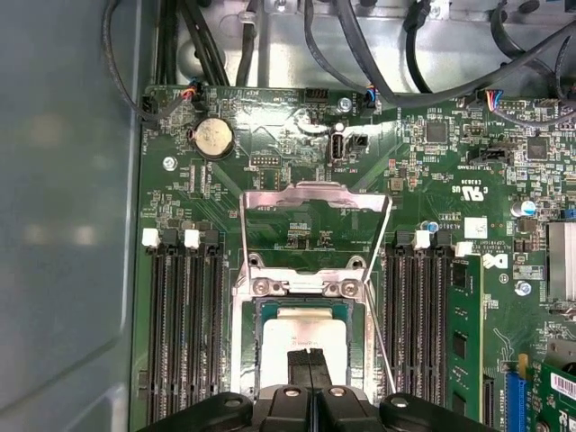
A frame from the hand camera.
[INFO] camera proximity the cpu near (301, 336) vs the grey case wall near (63, 226): grey case wall
[INFO] camera depth of the coin battery near (214, 137) (mm): 188
[INFO] the point at (310, 211) depth from viewpoint (mm): 194
